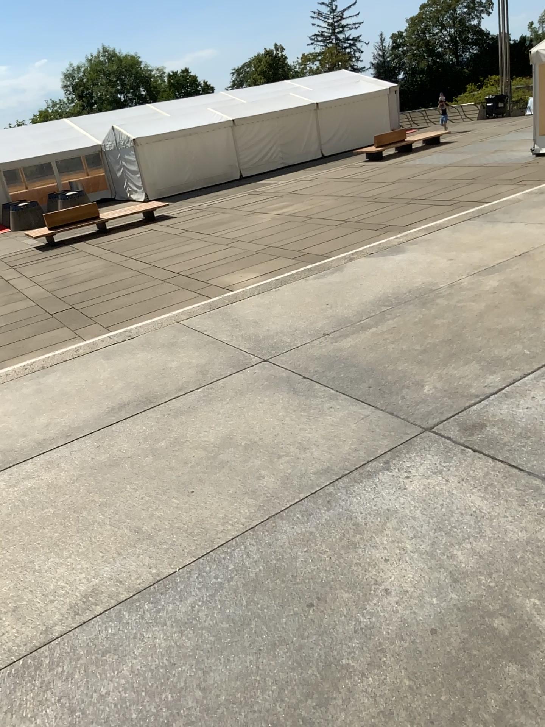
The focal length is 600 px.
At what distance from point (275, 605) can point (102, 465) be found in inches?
53.5

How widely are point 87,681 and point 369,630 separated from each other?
83cm

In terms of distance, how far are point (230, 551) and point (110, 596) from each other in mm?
436

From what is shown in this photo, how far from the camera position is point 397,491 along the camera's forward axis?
2332mm

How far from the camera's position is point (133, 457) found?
9.73 ft

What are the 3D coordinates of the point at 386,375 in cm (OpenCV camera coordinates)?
(62, 10, 322)

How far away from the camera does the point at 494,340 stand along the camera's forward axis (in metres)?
3.38

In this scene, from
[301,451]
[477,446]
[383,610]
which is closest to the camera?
[383,610]

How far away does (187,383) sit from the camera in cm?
374

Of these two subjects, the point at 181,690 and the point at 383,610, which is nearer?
the point at 181,690

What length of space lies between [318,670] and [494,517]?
844mm

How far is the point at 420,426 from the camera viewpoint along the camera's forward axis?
273 cm

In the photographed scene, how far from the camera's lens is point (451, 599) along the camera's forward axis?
1.79 meters

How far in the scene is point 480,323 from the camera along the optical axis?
11.9ft

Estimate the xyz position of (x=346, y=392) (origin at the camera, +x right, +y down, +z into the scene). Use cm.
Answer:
(40, 19, 315)

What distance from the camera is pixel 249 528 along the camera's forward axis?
2.29 m

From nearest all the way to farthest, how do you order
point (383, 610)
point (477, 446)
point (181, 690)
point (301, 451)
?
point (181, 690)
point (383, 610)
point (477, 446)
point (301, 451)

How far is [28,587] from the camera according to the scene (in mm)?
2201

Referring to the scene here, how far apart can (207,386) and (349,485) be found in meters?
1.43

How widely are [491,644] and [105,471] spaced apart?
1.88 meters

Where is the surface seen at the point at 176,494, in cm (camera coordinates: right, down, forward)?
(-41, 60, 260)

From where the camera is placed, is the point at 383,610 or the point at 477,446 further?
the point at 477,446
